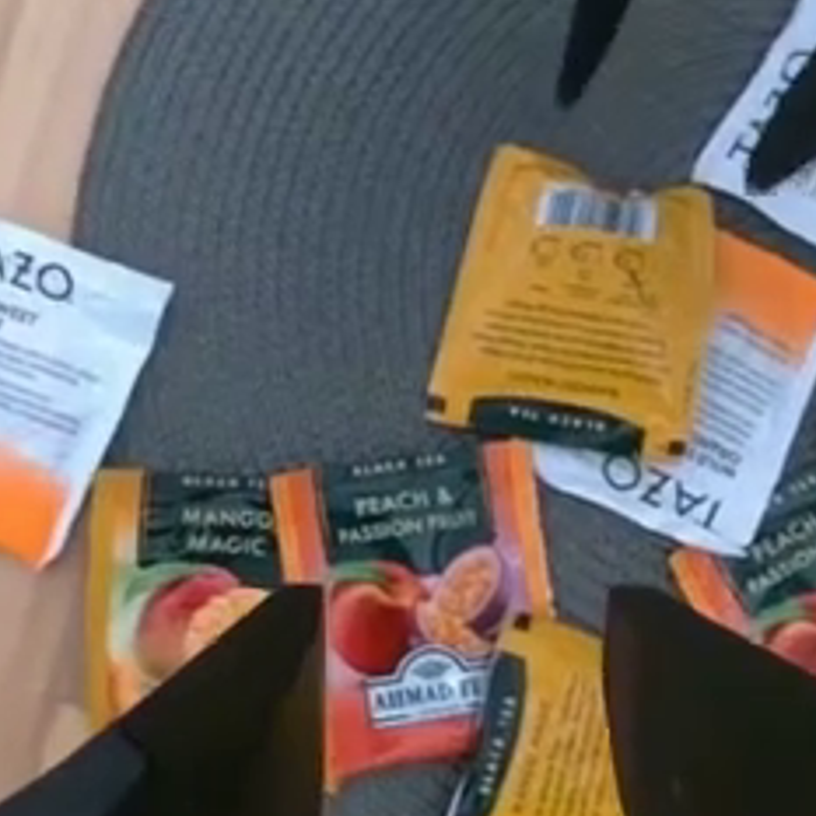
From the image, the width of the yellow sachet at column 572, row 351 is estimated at 0.06 m.
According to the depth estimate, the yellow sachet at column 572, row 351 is 0.28 m from the camera.
